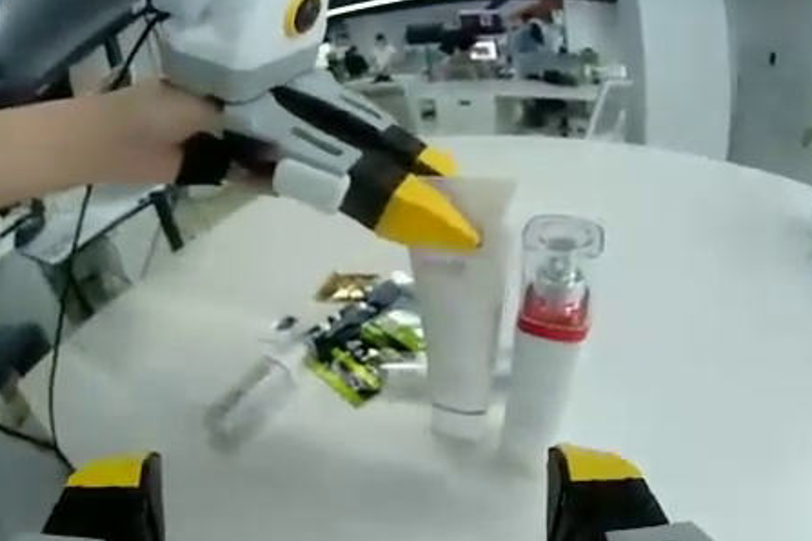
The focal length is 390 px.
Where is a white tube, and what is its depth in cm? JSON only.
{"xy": [458, 285], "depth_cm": 19.5}
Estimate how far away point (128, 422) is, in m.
0.329
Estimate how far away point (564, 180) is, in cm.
65.1
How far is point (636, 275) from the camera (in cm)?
37.0
